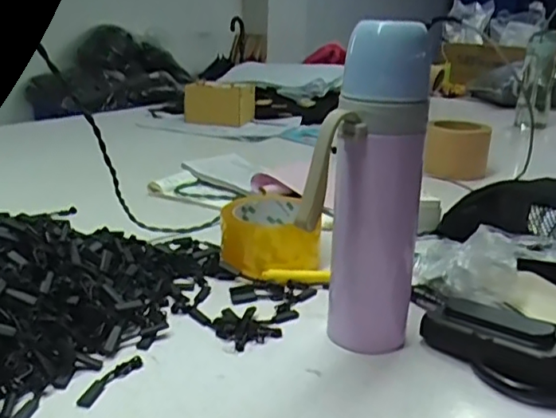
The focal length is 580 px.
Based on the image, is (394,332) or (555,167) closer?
(394,332)

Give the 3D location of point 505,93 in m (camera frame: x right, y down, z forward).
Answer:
(0.594, -0.301, 1.522)

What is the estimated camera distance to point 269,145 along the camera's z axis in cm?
109.8

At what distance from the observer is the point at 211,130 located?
115.3 centimetres

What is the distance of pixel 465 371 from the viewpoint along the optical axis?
1.418ft

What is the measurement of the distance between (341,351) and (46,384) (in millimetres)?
216

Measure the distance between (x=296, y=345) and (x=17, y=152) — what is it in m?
0.746

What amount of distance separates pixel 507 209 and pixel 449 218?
0.083 m

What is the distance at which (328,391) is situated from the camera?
16.09 inches

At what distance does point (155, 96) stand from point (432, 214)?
6.327ft

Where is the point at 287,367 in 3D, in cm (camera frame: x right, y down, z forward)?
(0.7, 11.8, 43.5)

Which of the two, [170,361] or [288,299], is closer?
[170,361]

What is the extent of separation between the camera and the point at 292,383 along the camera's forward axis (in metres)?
0.418

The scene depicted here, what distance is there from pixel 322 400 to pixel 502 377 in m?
0.127

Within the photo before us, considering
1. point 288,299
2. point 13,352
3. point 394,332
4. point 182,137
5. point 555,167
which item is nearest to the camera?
point 13,352

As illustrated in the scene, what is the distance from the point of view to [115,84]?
7.905 ft

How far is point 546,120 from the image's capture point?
1.347m

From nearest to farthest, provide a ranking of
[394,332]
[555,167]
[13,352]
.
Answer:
[13,352] → [394,332] → [555,167]

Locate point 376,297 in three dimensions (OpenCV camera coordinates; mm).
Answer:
(78, 71, 463)

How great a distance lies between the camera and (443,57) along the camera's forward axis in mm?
1837

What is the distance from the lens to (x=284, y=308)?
51.4cm

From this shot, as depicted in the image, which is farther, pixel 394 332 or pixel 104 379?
pixel 394 332

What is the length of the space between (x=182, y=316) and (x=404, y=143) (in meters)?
0.241
